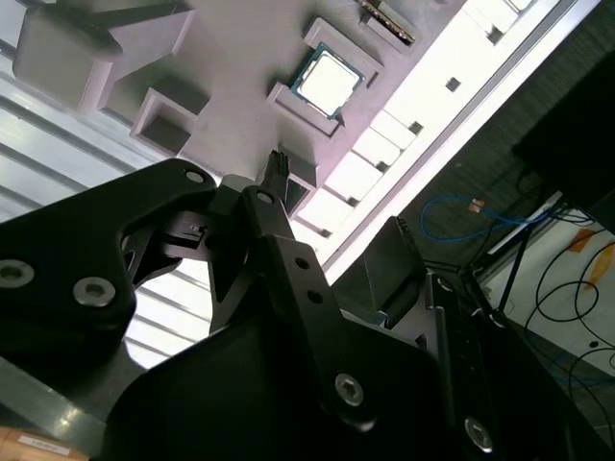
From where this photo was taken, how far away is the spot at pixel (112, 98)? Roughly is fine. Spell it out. twenty-eight centimetres
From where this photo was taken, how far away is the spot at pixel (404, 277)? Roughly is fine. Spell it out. thirteen centimetres
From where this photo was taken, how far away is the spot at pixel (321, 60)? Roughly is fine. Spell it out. twenty-five centimetres
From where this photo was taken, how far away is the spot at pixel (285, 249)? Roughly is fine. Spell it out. nine centimetres
